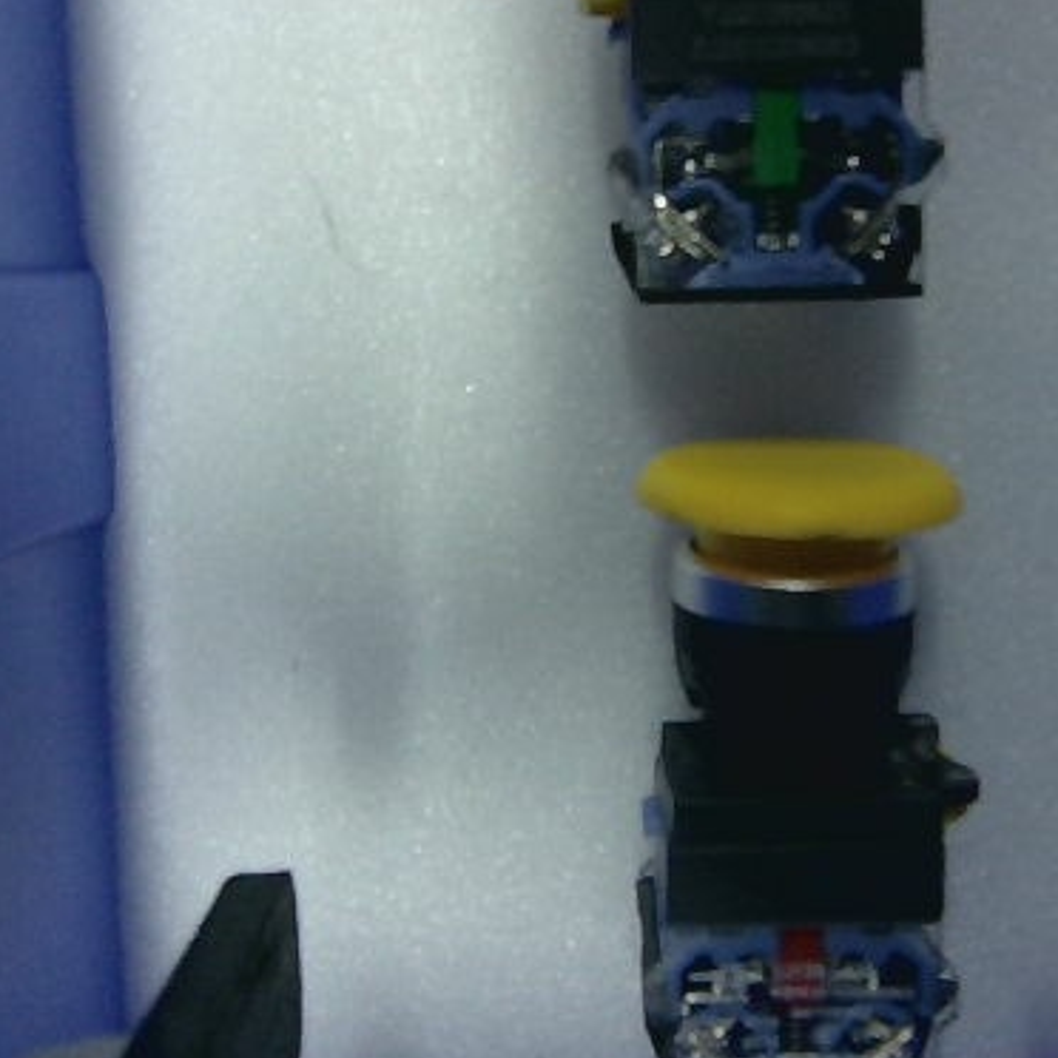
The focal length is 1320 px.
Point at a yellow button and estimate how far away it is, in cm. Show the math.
Position in the image: (746, 490)
Opposite edges: (638, 489), (959, 489)
Apparent size = 959 − 638 = 321 px
Physical size ≈ 4.2 cm
Depth = focal length × physical size ÷ apparent size = 1320 × 4.2 ÷ 321 = 17.3 cm
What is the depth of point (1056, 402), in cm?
17.9
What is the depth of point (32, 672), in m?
0.159
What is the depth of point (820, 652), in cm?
15.3
